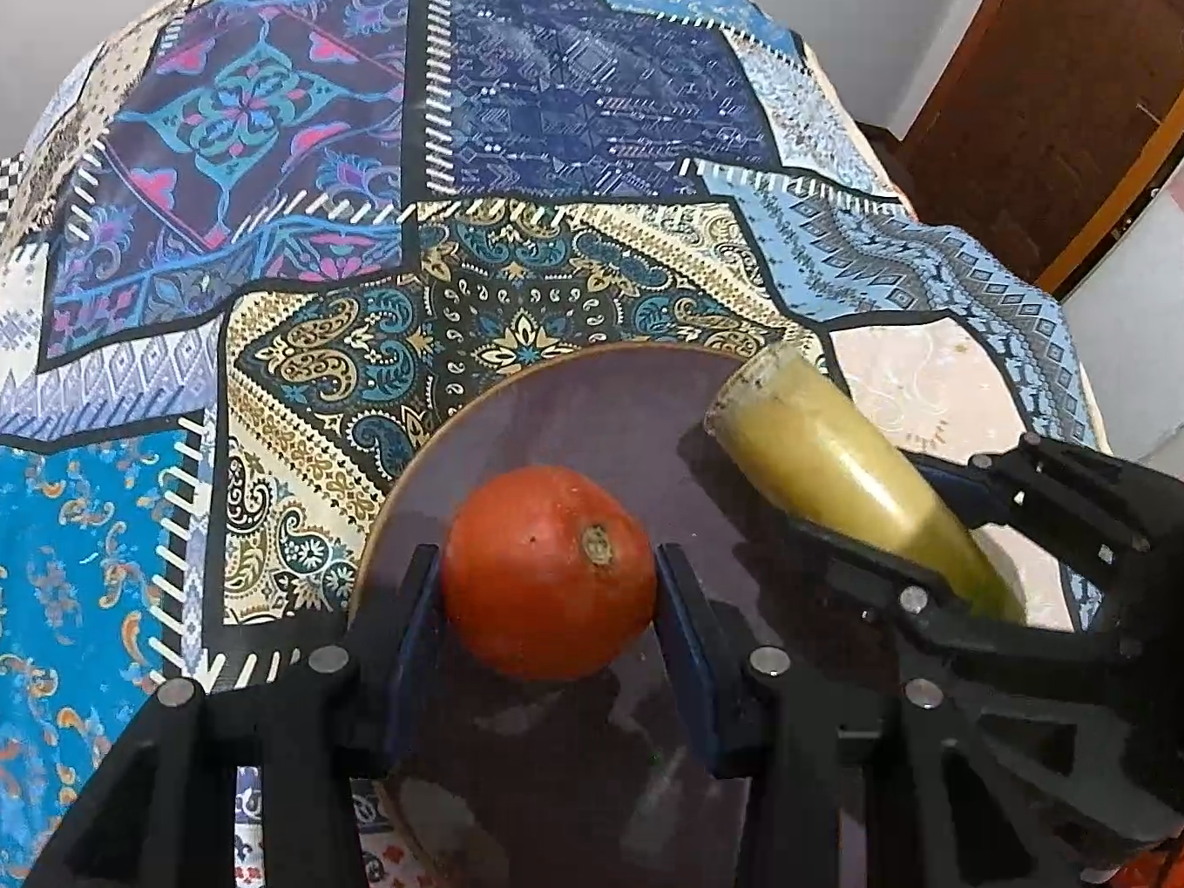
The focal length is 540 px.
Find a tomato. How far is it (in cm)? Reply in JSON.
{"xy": [548, 566], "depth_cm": 9.4}
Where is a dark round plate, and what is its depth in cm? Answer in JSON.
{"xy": [567, 810], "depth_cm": 10.8}
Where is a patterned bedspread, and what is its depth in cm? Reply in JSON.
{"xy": [388, 168], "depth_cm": 22.5}
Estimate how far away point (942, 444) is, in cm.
17.7
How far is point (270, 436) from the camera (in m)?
0.147
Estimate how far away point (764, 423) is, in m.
0.139
